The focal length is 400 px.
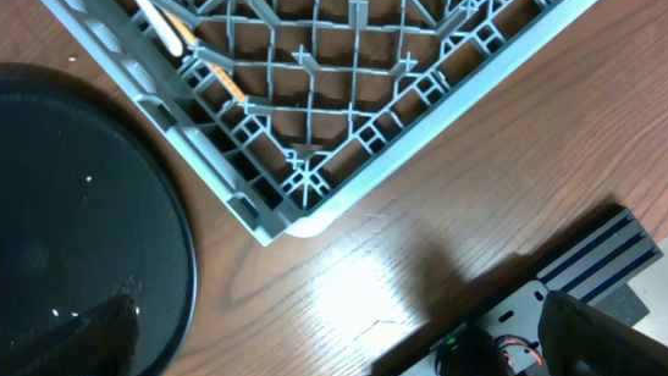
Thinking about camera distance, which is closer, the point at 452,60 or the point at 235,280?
the point at 452,60

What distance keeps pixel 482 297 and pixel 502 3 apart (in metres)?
0.275

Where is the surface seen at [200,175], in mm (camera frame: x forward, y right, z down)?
(291, -97, -9)

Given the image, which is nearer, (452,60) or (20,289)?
(452,60)

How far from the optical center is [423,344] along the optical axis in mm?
408

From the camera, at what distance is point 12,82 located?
379 millimetres

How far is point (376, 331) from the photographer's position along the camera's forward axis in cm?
40.9

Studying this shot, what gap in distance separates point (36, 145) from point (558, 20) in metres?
0.493

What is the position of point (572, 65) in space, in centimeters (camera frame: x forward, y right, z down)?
(35.2, 21.5, -11.1)

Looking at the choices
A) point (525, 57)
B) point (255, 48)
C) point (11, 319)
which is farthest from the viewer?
point (11, 319)

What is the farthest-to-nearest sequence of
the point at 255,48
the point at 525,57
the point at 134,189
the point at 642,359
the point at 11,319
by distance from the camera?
the point at 11,319 → the point at 134,189 → the point at 255,48 → the point at 525,57 → the point at 642,359

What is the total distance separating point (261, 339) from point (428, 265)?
0.621 feet

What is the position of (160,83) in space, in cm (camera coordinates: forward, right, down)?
(32.1, -14.1, -8.5)

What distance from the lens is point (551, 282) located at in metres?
0.363

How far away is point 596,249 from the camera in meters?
0.363

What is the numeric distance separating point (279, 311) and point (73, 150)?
10.17 inches

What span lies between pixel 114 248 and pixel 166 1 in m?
0.244

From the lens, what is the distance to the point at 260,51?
360 millimetres

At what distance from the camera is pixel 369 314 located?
15.97 inches

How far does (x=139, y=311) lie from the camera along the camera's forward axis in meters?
0.414

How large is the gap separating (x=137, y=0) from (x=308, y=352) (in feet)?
1.226

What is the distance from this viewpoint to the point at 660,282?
88.3 centimetres

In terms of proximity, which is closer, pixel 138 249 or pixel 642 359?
pixel 642 359
